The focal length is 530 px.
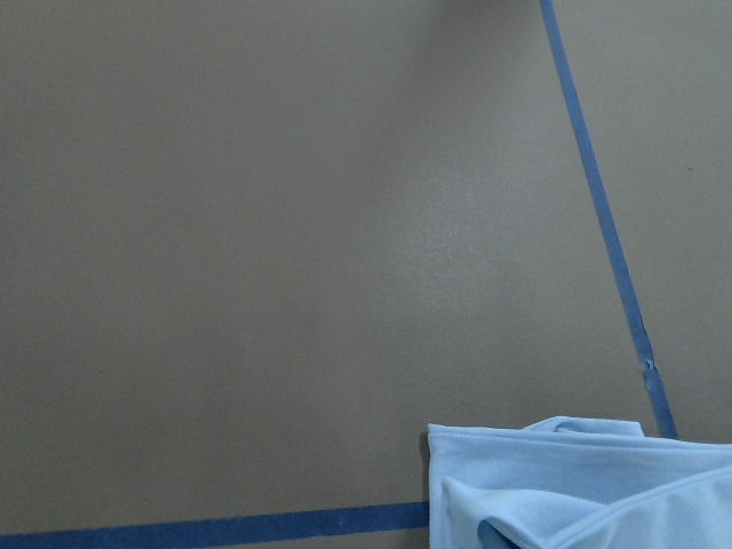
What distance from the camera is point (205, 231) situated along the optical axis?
0.258 metres

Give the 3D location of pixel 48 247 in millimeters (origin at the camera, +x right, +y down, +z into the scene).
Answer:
(-143, -14, 239)

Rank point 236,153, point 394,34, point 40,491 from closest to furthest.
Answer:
point 40,491 < point 236,153 < point 394,34

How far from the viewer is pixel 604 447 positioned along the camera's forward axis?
0.247 metres

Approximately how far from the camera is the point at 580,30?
374mm

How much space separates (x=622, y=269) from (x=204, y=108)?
9.75 inches

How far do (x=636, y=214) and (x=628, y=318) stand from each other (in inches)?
2.76

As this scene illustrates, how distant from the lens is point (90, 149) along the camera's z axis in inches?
10.34

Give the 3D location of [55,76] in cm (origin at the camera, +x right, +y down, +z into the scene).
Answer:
(-16.1, -10.4, 27.4)

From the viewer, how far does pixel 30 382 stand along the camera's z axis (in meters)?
0.216

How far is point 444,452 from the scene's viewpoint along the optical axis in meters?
0.235

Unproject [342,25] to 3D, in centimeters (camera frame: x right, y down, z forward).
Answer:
(-1.5, -15.6, 32.9)

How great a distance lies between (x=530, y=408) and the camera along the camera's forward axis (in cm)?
25.6

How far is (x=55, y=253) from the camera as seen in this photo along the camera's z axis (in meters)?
0.239

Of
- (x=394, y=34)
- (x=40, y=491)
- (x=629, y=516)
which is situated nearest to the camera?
(x=40, y=491)

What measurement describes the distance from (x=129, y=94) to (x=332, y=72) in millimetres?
112

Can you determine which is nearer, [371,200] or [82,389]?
[82,389]

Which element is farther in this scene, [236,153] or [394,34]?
[394,34]

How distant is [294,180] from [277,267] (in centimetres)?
5.1

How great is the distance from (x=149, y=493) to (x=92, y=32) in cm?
24.2

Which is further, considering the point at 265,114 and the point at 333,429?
the point at 265,114

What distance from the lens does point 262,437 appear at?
226 mm

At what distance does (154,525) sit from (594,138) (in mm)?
318
